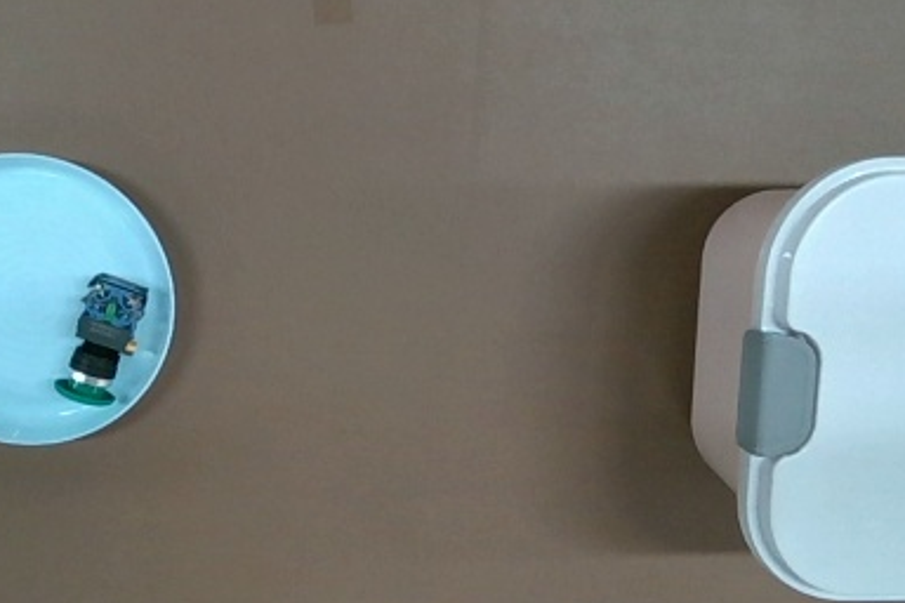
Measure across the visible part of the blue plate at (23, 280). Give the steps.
Physical size ≈ 18.5 cm
Endpoints: (23, 154), (23, 444)
Apparent size = 444 − 154 = 290 px
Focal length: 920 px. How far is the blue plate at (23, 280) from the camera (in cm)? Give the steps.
Distance from the camera = focal length × physical size / apparent size = 920 × 18.5 / 290 = 58.7 cm
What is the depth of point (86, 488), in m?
0.612
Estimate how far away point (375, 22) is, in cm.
56.8
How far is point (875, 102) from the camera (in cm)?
59.1
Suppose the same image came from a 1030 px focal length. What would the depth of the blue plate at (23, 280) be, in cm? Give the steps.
Distance from the camera = focal length × physical size / apparent size = 1030 × 18.5 / 290 = 65.7 cm
